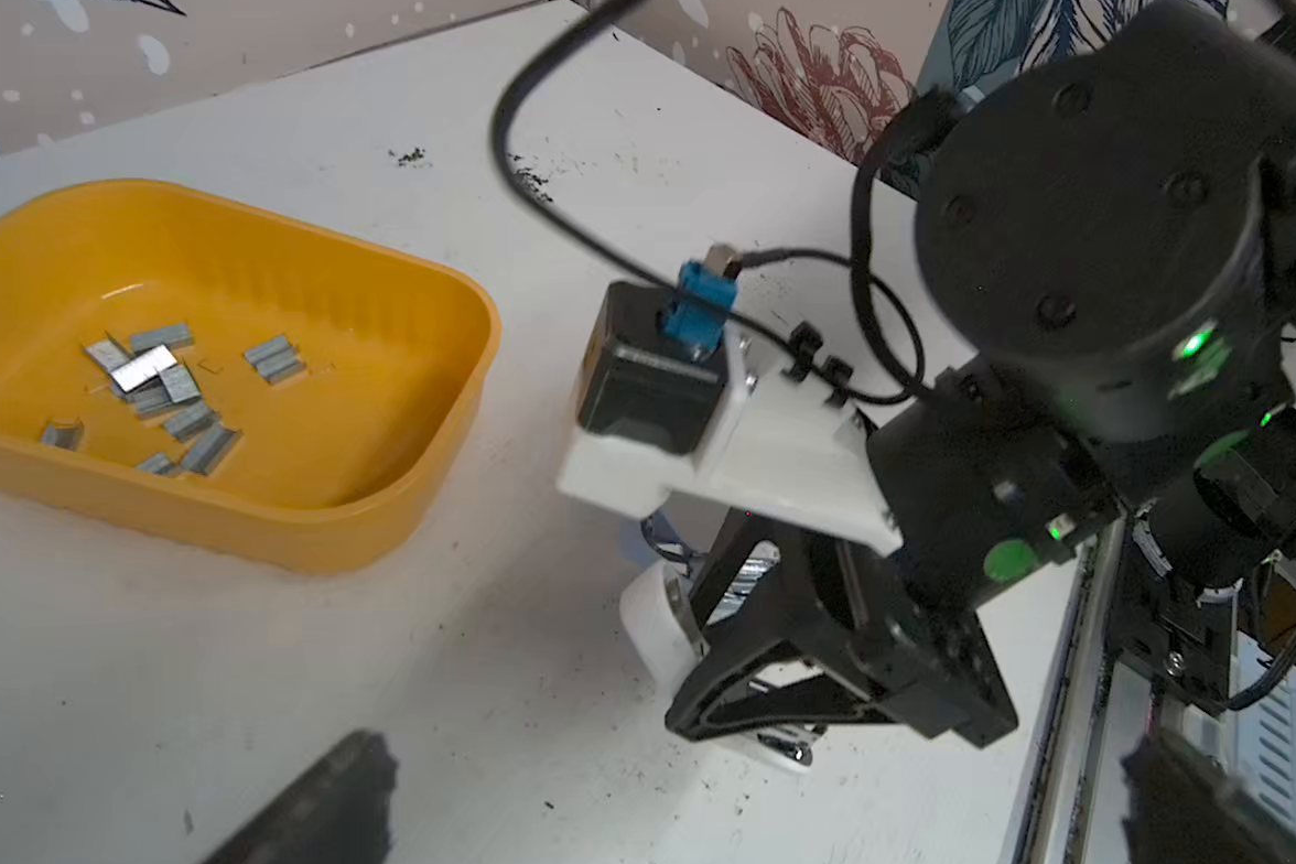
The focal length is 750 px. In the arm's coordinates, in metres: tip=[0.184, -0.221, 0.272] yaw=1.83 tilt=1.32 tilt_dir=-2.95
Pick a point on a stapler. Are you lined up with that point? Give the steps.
Stapler: at (659, 626)
Going straight down, the gripper lands: below the picture
Error right in the picture ≈ 0.001 m
Error up in the picture ≈ 0.090 m
Picture right, in the arm's axes = (cos(yaw), sin(yaw)) = (cos(1.83), sin(1.83)) = (-0.256, 0.967)
Picture up, in the arm's axes = (-sin(yaw), cos(yaw)) = (-0.967, -0.256)
Move = error right × picture right + error up × picture up = 0.001 × (-0.256, 0.967) + 0.090 × (-0.967, -0.256) = (-0.087, -0.022) m
New position = tip + move = (0.184, -0.221) + (-0.087, -0.022) = (0.097, -0.243) m
Length of the move = √((-0.087)² + (-0.022)²) = 0.090 m
Lined up (within 0.02 m)? 0.090 ≥ 0.02, so no
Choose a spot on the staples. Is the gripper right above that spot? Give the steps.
Staples: at (161, 391)
Going straight down, the gripper lands: below the picture
Error right in the picture ≈ -0.257 m
Error up in the picture ≈ 0.243 m
Picture right, in the arm's axes = (cos(yaw), sin(yaw)) = (cos(1.83), sin(1.83)) = (-0.256, 0.967)
Picture up, in the arm's axes = (-sin(yaw), cos(yaw)) = (-0.967, -0.256)
Move = error right × picture right + error up × picture up = -0.257 × (-0.256, 0.967) + 0.243 × (-0.967, -0.256) = (-0.169, -0.311) m
New position = tip + move = (0.184, -0.221) + (-0.169, -0.311) = (0.015, -0.532) m
Length of the move = √((-0.169)² + (-0.311)²) = 0.354 m
Lined up (within 0.02 m)? 0.354 ≥ 0.02, so no
